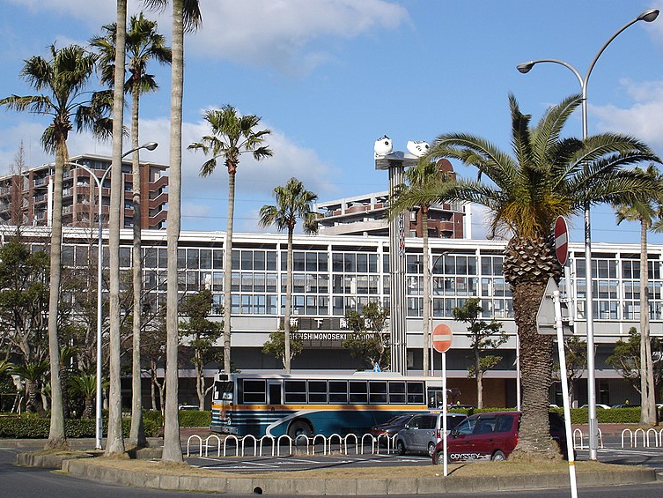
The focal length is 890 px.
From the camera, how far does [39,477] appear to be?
21.4 meters

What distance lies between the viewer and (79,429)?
116ft

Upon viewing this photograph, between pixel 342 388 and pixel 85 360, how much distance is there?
20.3 m

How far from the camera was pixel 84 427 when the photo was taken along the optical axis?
3560cm

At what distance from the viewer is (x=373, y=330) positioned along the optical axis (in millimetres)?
76125

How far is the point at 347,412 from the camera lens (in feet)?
125

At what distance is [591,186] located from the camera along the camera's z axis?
22173 mm

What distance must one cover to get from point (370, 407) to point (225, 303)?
36.7 feet

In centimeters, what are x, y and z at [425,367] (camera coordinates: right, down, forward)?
(544, 681, 5166)

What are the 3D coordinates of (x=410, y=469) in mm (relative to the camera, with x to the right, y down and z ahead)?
(1746, 4849, 19699)

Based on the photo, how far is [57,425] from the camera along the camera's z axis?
90.9 feet

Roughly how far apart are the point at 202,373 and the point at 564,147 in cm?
5150

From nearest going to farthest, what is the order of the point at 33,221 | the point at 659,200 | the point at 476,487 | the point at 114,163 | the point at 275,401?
1. the point at 476,487
2. the point at 659,200
3. the point at 114,163
4. the point at 275,401
5. the point at 33,221

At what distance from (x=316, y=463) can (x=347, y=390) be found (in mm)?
11937

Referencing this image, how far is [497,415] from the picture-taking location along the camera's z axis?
77.7ft

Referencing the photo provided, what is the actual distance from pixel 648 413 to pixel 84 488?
38867 mm

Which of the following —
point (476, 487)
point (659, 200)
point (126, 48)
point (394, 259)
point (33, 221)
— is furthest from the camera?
point (33, 221)

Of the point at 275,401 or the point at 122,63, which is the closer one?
the point at 122,63

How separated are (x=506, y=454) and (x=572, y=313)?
10.5 meters

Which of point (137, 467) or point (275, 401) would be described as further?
point (275, 401)

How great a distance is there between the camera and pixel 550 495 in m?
16.6

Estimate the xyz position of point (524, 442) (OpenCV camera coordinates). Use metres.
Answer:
(4.47, 4.49, 20.76)

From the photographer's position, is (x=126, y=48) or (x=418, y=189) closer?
(x=418, y=189)
